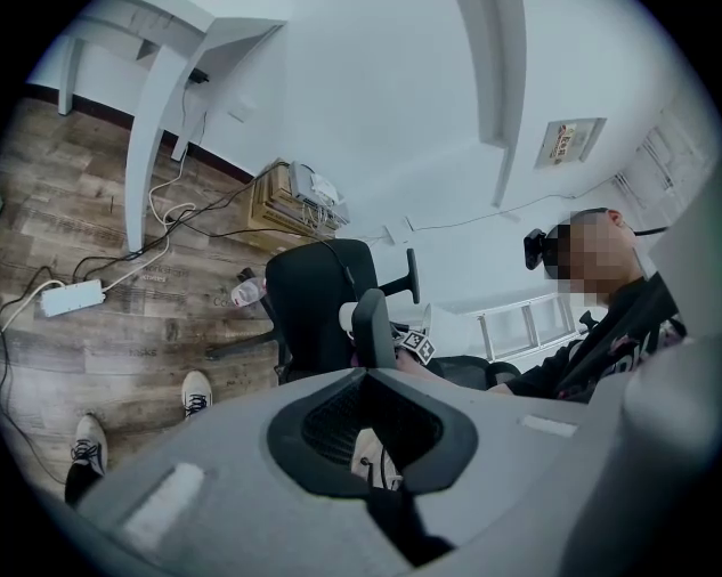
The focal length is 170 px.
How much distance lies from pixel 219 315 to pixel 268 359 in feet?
1.01

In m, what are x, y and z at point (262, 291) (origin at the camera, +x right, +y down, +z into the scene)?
(-0.366, 0.012, 0.596)

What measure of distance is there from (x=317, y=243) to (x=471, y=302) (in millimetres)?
1356

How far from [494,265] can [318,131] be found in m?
1.54

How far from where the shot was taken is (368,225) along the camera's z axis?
1.34 metres

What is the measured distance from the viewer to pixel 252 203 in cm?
72.3

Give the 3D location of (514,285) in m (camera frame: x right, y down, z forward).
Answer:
(1.265, -0.018, 1.144)

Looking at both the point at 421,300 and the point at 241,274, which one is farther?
the point at 421,300

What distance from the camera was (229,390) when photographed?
0.55 meters

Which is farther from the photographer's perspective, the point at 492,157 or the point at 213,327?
the point at 492,157

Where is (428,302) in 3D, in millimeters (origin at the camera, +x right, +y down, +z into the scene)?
(595, 128, 1470)

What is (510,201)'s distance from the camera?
105.0cm

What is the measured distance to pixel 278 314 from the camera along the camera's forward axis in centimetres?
34.9

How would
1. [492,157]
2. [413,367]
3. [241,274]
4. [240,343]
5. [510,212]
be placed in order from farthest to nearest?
[510,212]
[492,157]
[241,274]
[240,343]
[413,367]

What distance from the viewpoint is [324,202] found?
0.82m

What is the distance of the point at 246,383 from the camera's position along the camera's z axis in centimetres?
62.0

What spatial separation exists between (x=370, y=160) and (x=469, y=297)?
1.26 metres

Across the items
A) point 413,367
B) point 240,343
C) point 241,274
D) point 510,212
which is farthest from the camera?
point 510,212

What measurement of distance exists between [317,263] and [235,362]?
1.919 feet

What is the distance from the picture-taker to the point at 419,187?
1.04 meters

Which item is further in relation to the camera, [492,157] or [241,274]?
[492,157]

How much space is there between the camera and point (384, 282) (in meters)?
1.67

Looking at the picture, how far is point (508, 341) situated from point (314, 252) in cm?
154.0
